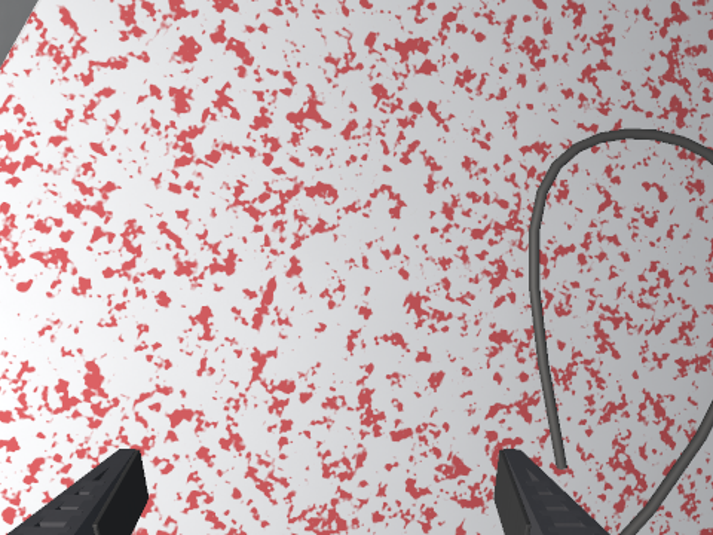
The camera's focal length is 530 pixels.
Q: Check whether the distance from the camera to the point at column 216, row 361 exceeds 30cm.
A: No
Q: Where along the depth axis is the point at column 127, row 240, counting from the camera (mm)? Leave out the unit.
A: 182
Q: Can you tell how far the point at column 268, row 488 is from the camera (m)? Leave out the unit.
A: 0.190
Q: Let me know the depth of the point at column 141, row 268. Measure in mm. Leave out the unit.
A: 183
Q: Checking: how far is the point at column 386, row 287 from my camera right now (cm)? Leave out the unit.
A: 19.6
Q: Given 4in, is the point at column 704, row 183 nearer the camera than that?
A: No
